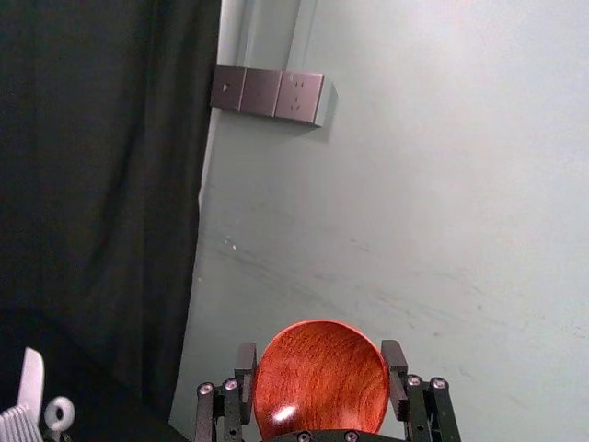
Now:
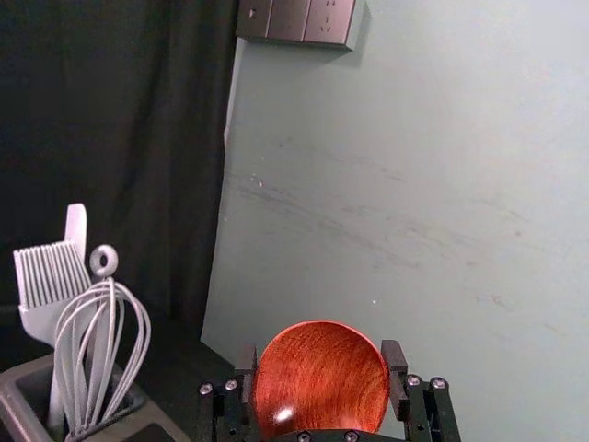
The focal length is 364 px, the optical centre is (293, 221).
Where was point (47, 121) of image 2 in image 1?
[18, 193]
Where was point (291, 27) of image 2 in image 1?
[262, 103]
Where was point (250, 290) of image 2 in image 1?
[224, 352]
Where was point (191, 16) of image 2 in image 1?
[167, 88]
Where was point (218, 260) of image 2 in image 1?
[192, 319]
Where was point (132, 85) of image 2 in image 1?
[107, 154]
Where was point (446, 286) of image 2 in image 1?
[415, 356]
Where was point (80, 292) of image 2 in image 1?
out of view
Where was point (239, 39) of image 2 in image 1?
[214, 108]
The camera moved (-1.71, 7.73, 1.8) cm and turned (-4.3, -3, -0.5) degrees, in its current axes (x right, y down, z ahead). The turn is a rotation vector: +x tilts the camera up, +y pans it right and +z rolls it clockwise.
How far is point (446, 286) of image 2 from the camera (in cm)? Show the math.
Same point in image 1: (415, 356)
Lens distortion: small
Corrected for the turn = (415, 356) rotated by (4.3, 3, 0.5) degrees = (432, 329)
Parallax in y = 329 - 286 = 43 px
Pixels from centre = 329 - 221 = 108 px
Depth = (focal length × move down - pixels from centre × move ahead) / parallax = (364 × 7.73 - 108 × 1.8) / 43 = (2813.72 - 194.4) / 43 = 2619.32 / 43 = 60.9 cm
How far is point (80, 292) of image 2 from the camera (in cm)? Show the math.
Same point in image 1: out of view, so can't triangulate
Estimated depth ≈ 20.3 cm
